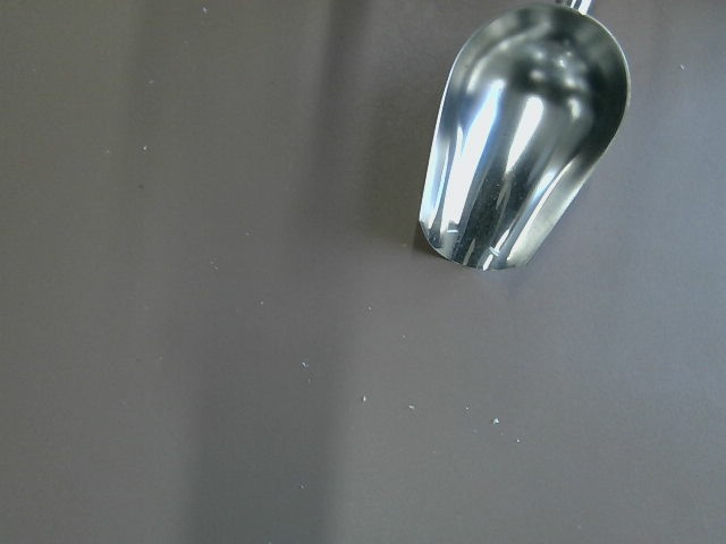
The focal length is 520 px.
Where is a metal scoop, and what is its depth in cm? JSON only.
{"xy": [523, 135], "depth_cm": 30.1}
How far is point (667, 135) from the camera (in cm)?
31.8
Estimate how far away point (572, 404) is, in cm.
31.7
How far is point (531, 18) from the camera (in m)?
0.280
